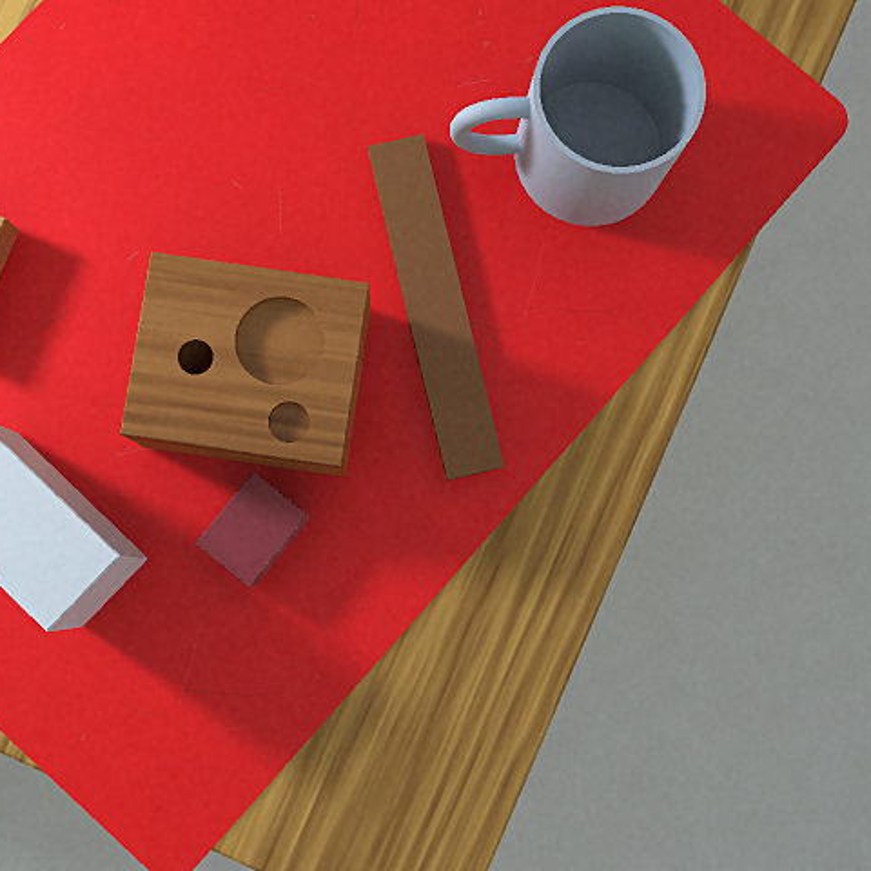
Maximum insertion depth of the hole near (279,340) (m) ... 0.007
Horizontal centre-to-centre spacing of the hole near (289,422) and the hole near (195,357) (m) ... 0.054
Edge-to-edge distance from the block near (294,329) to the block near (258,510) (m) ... 0.005
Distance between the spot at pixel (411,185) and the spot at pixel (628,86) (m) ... 0.125
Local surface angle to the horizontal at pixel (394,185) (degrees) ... 0
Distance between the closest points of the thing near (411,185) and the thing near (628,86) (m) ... 0.024
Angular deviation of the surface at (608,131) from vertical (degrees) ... 90
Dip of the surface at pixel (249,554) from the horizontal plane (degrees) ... 0
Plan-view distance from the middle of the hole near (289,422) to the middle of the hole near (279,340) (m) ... 0.039
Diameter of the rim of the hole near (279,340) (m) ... 0.043
